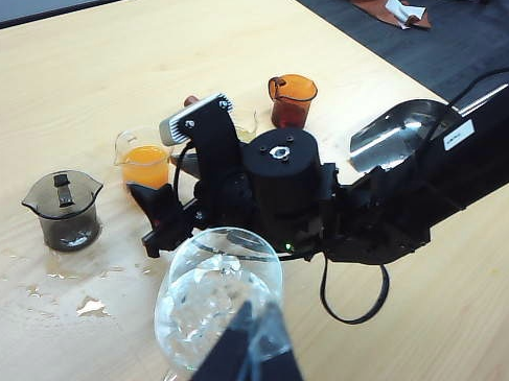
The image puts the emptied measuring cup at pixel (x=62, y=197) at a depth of 48 cm.
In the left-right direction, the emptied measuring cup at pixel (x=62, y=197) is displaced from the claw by 23 cm to the left.
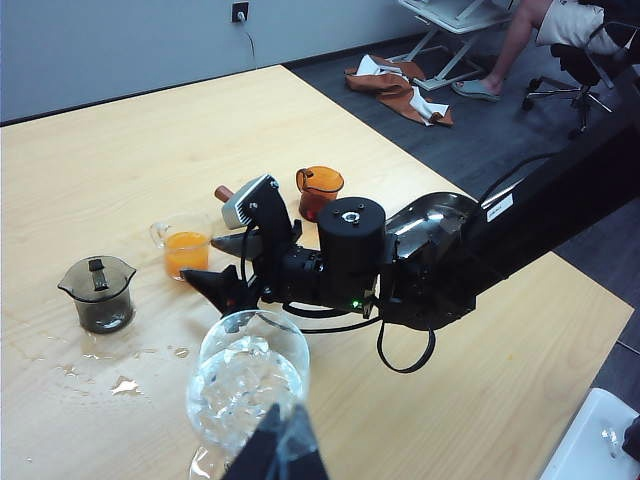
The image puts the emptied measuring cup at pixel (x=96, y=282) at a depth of 48 cm.
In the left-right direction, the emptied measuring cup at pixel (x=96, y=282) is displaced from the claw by 24 cm to the left.
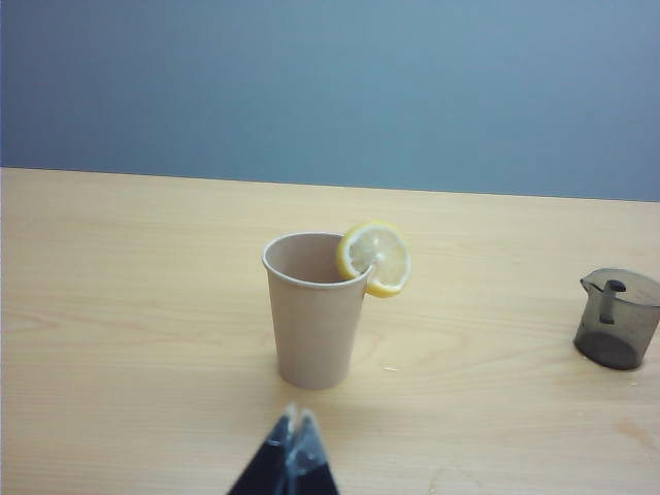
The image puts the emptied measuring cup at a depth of 35 cm.
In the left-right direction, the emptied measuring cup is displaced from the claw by 22 cm to the right.
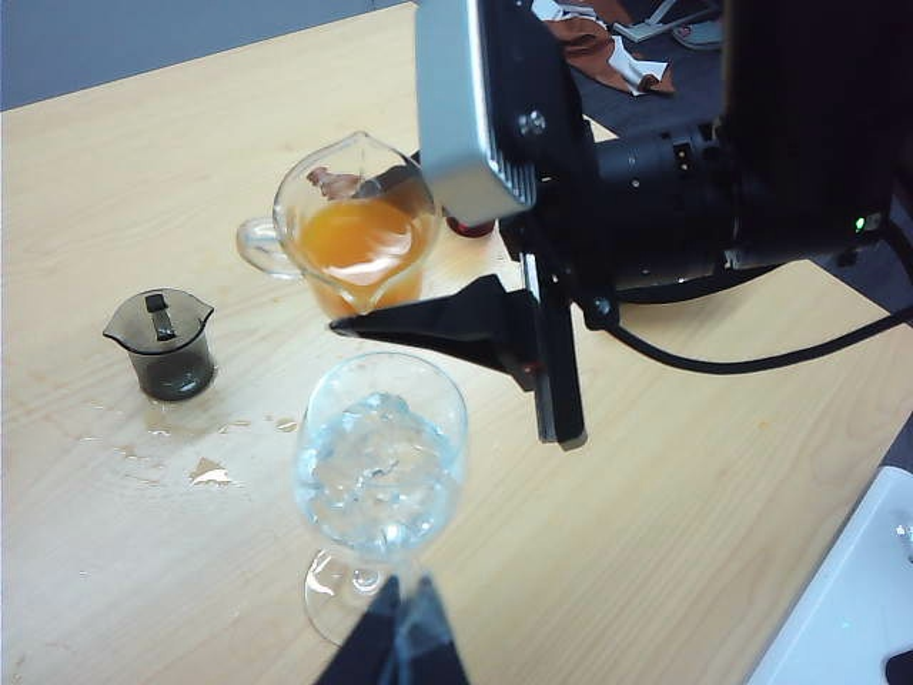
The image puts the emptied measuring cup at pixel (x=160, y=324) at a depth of 47 cm.
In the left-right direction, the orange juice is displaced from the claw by 3 cm to the left.
